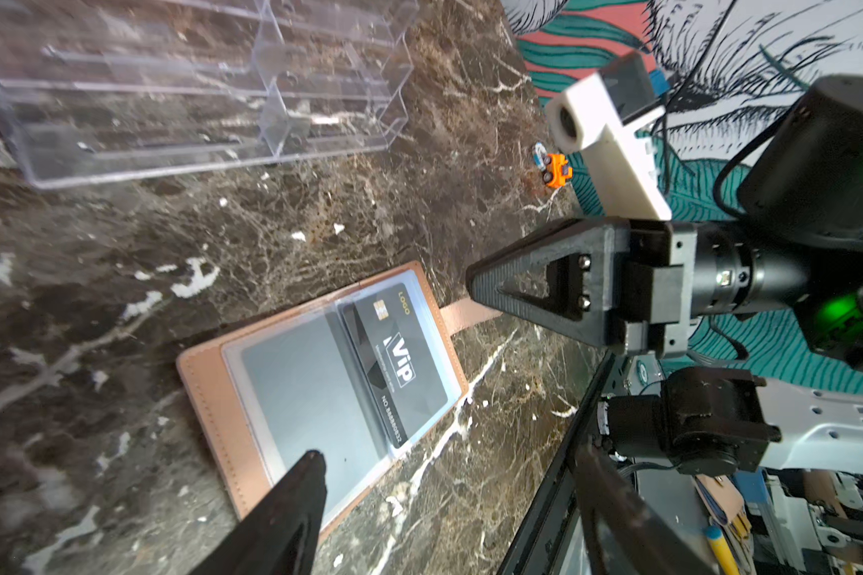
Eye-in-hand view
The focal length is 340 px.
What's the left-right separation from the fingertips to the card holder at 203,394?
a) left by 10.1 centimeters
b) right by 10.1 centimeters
a) left by 10.1 centimeters
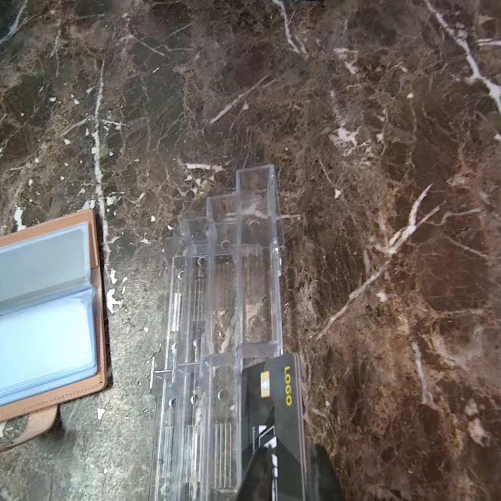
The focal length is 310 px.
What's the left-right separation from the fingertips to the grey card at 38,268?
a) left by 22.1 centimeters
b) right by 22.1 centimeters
a) left by 22.1 centimeters
